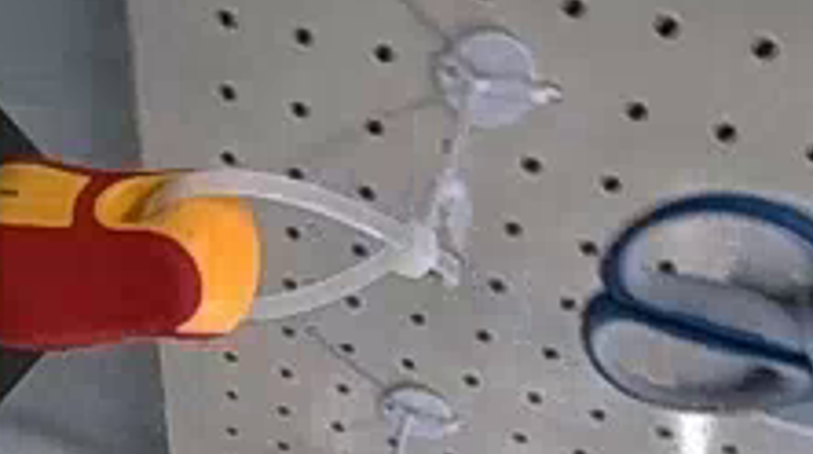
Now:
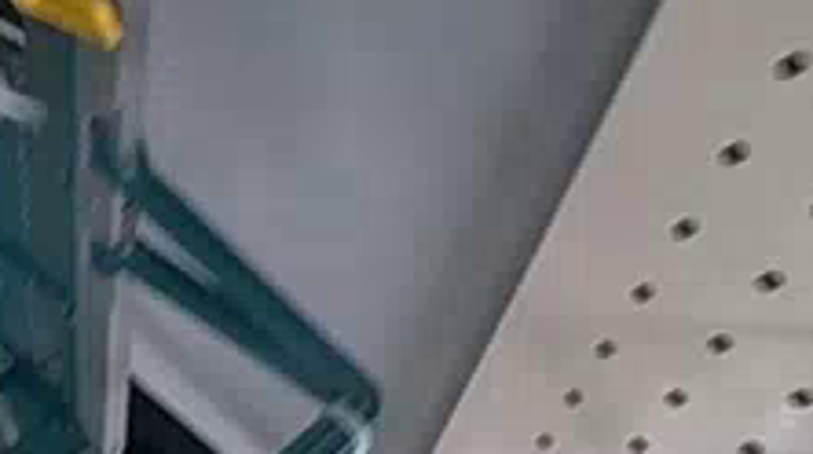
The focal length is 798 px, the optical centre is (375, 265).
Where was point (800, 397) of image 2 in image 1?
[365, 192]
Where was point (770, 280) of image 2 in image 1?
[300, 109]
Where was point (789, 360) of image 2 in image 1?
[344, 165]
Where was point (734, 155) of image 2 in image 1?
[226, 20]
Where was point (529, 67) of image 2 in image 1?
[81, 7]
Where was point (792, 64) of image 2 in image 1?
out of view
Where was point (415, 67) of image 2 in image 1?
out of view
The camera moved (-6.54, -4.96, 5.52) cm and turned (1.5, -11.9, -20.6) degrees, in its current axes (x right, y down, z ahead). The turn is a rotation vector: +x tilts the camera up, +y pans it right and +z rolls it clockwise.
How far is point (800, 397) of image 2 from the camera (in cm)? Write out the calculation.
In image 1: (365, 192)
Lens distortion: small
Without the rotation = (365, 192) rotated by (-1.5, 11.9, 20.6) degrees = (552, 242)
Disparity in x = 552 − 800 = -248 px
Pixels from centre = 552 − 375 = 177 px
Depth = (focal length × move right − pixels from centre × move ahead) ÷ disparity = (798 × (-6.54) − 177 × 5.52) ÷ (-248) = (-5218.92 − 977.04) ÷ (-248) = -6195.96 ÷ (-248) = 25.0 cm
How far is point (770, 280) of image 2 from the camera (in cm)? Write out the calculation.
In image 1: (300, 109)
Lens distortion: small
Without the rotation = (300, 109) rotated by (-1.5, 11.9, 20.6) degrees = (519, 142)
Disparity in x = 519 − 770 = -251 px
Pixels from centre = 519 − 375 = 144 px
Depth = (focal length × move right − pixels from centre × move ahead) ÷ disparity = (798 × (-6.54) − 144 × 5.52) ÷ (-251) = (-5218.92 − 794.88) ÷ (-251) = -6013.8 ÷ (-251) = 24.0 cm
